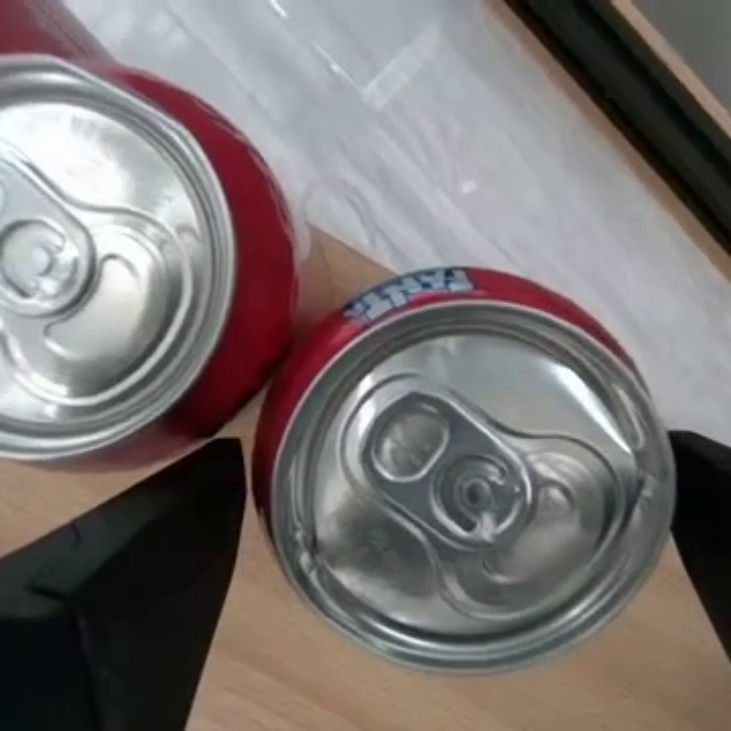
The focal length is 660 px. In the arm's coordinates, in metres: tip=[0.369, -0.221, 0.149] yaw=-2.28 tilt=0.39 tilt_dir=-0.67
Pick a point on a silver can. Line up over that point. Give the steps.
Silver can: pixel (463, 459)
Spot straight below the gripper: (448, 478)
Gap right in the picture: about 0.001 m
Gap up in the picture: about 0.005 m
Picture right, in the arm's axes = (cos(yaw), sin(yaw)) = (cos(-2.28), sin(-2.28)) = (-0.651, -0.759)
Picture up, in the arm's axes = (-sin(yaw), cos(yaw)) = (0.759, -0.651)
Move = gap right * picture right + gap up * picture up = 0.001 * (-0.651, -0.759) + 0.005 * (0.759, -0.651) = (0.003, -0.004) m
Target = tip + move = (0.369, -0.221) + (0.003, -0.004) = (0.372, -0.225) m
Distance to move = sqrt(0.003^2 + (-0.004)^2) = 0.005 m
Lined up before moving (within 0.02 m)? 0.005 < 0.02, so yes
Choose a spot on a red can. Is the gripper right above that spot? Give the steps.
Red can: pixel (68, 256)
Spot straight below the gripper: (448, 478)
Gap right in the picture: about -0.054 m
Gap up in the picture: about 0.033 m
Picture right, in the arm's axes = (cos(yaw), sin(yaw)) = (cos(-2.28), sin(-2.28)) = (-0.651, -0.759)
Picture up, in the arm's axes = (-sin(yaw), cos(yaw)) = (0.759, -0.651)
Move = gap right * picture right + gap up * picture up = -0.054 * (-0.651, -0.759) + 0.033 * (0.759, -0.651) = (0.060, 0.020) m
Target = tip + move = (0.369, -0.221) + (0.060, 0.020) = (0.429, -0.201) m
Distance to move = sqrt(0.060^2 + 0.020^2) = 0.063 m
Lined up (within 0.02 m)? 0.063 >= 0.02, so no
